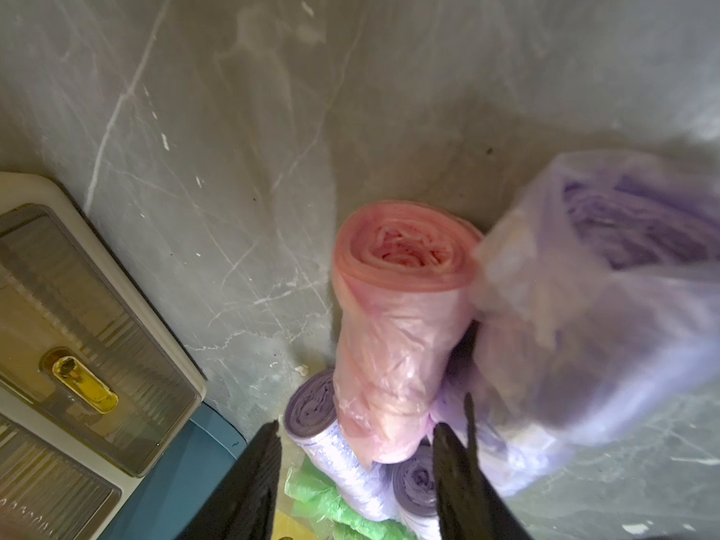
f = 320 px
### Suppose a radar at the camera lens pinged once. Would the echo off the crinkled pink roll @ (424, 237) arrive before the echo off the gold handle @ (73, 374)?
yes

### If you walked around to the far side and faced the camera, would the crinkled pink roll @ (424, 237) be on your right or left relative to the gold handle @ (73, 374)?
left

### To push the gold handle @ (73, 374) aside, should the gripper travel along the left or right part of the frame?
left

